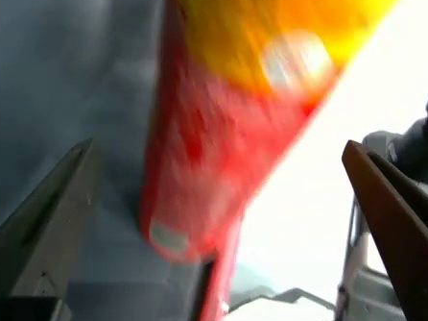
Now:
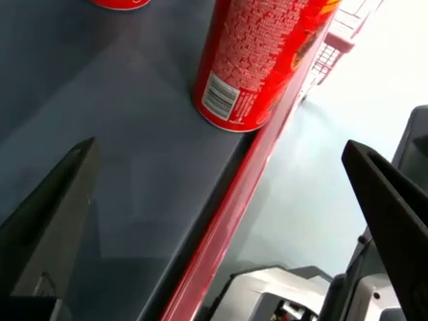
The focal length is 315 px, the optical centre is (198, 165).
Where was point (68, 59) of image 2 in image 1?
out of view
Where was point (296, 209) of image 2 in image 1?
[268, 227]
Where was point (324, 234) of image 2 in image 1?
[300, 248]
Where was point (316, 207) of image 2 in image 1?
[287, 221]
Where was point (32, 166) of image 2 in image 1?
out of view
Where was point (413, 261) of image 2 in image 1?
on the gripper
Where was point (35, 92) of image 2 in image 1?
out of view
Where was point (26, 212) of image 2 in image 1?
on the gripper
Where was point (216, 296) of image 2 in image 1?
out of view
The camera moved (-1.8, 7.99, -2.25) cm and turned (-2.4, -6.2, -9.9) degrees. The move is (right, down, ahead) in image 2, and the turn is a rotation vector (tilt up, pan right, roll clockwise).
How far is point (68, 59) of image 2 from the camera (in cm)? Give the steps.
Match in image 1: out of view, so can't triangulate
Depth: about 24.8 cm
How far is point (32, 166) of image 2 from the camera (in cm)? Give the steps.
Match in image 1: out of view, so can't triangulate
Depth: about 20.2 cm
